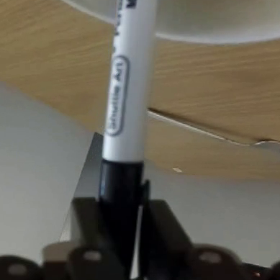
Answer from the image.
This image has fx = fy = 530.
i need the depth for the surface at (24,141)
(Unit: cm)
Approx. 84cm
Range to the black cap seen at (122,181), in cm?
Approx. 16cm
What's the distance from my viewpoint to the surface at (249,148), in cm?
Approx. 61cm
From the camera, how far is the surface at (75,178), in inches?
Approx. 36in
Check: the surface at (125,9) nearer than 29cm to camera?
Yes
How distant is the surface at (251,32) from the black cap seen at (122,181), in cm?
Approx. 6cm
